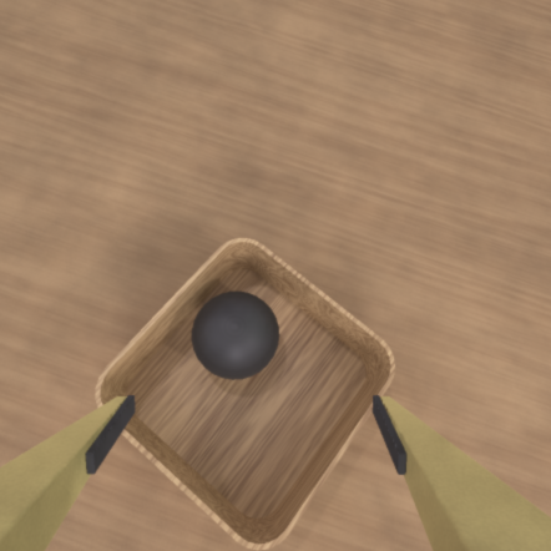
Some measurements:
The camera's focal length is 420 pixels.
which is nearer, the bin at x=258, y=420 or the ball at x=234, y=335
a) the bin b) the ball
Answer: b)
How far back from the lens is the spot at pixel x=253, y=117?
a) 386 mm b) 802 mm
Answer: a)
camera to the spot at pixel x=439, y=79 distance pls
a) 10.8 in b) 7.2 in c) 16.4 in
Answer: c)
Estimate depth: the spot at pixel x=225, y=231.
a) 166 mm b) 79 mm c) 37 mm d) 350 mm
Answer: d)
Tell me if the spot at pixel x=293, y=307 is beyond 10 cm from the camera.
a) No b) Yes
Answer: b)
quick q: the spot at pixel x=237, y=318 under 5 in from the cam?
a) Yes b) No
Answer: b)
